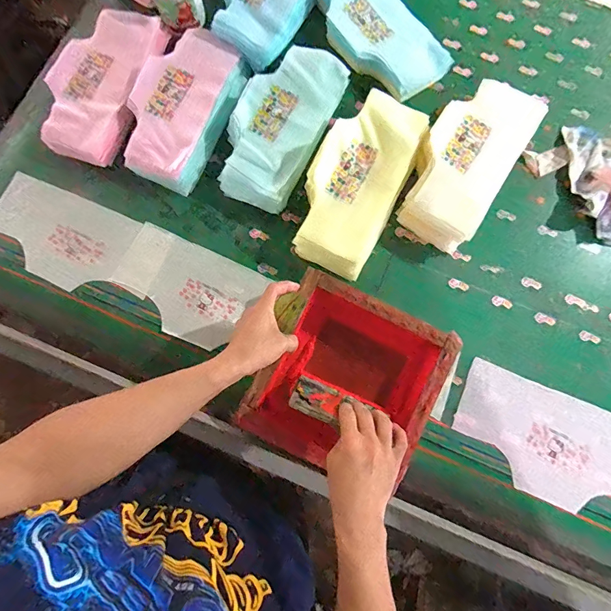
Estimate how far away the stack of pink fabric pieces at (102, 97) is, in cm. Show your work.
Endpoints: (127, 11), (63, 155)
True size ≈ 28.5 cm
Apparent size = √((127 − 63)² + (155 − 11)²) = 158 px
Focal length ≈ 380 px
Depth = focal length × true size ÷ apparent size = 380 × 28.5 ÷ 158 = 68.5 cm
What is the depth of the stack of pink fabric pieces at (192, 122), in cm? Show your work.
Endpoints: (212, 34), (144, 178)
True size ≈ 28.5 cm
Apparent size = √((212 − 144)² + (178 − 34)²) = 159 px
Depth = focal length × true size ÷ apparent size = 380 × 28.5 ÷ 159 = 68.1 cm
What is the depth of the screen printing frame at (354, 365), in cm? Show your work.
Endpoints: (275, 306), (445, 382)
True size ≈ 27.8 cm
Apparent size = √((445 − 275)² + (382 − 306)²) = 186 px
Depth = focal length × true size ÷ apparent size = 380 × 27.8 ÷ 186 = 56.8 cm
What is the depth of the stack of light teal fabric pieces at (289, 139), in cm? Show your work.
Endpoints: (317, 49), (237, 200)
True size ≈ 30.1 cm
Apparent size = √((317 − 237)² + (200 − 49)²) = 171 px
Depth = focal length × true size ÷ apparent size = 380 × 30.1 ÷ 171 = 66.9 cm
